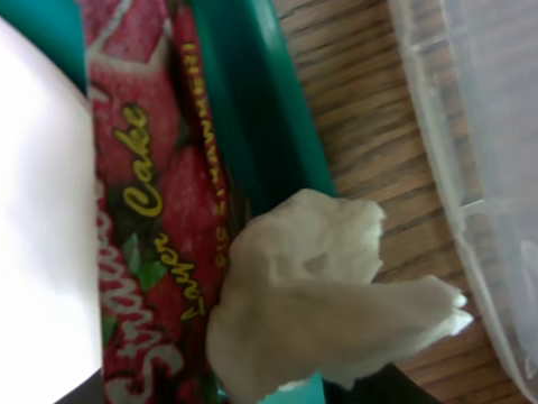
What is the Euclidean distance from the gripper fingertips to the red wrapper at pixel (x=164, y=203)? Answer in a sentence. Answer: Distance is 5 cm.
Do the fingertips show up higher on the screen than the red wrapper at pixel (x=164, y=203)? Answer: No.
